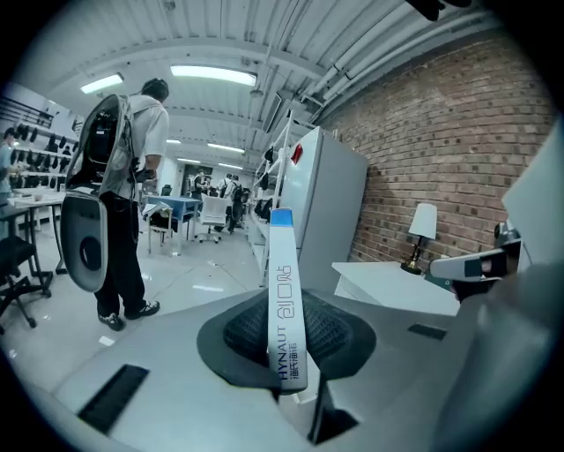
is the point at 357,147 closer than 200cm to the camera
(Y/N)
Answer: Y
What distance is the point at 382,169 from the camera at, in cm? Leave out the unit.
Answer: 97
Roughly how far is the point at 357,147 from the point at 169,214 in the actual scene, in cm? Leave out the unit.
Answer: 253
